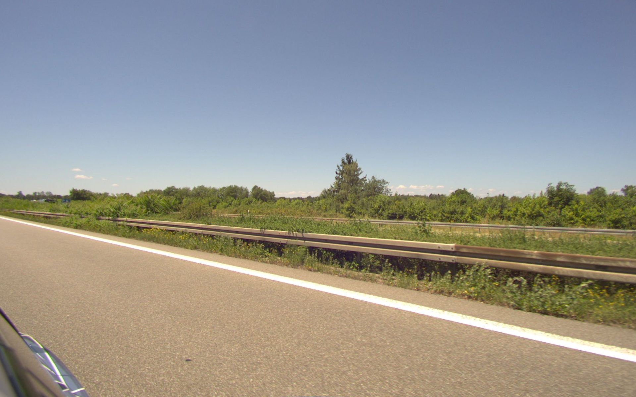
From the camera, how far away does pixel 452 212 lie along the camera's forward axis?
31.4m

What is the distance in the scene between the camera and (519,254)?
485cm

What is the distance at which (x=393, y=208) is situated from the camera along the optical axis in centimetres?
3509

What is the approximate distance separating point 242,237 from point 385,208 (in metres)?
27.9

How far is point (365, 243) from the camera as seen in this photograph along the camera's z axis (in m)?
6.63

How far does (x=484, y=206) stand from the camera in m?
30.7

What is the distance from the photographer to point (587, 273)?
439cm

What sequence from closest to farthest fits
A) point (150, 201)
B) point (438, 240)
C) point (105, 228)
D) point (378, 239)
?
point (438, 240), point (378, 239), point (105, 228), point (150, 201)

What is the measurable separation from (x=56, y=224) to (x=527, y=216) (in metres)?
35.5

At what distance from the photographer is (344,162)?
7804 centimetres

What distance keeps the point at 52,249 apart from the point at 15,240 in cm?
501

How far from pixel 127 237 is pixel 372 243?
1132 cm

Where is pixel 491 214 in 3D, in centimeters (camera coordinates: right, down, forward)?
(1603, 151, 2967)

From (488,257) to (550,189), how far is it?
1125 inches

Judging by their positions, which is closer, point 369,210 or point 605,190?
point 605,190

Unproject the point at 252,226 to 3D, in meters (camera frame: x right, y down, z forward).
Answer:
(-1.74, 0.80, 9.52)

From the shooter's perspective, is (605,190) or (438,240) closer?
(438,240)

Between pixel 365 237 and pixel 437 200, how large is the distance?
97.2 feet

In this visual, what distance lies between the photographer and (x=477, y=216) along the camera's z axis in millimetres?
30757

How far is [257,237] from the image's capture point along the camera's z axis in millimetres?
8862

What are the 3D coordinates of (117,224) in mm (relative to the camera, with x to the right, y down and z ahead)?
(-9149, 1245, 15458)

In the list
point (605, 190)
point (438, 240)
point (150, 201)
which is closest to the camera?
point (438, 240)

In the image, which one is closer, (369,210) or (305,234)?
(305,234)
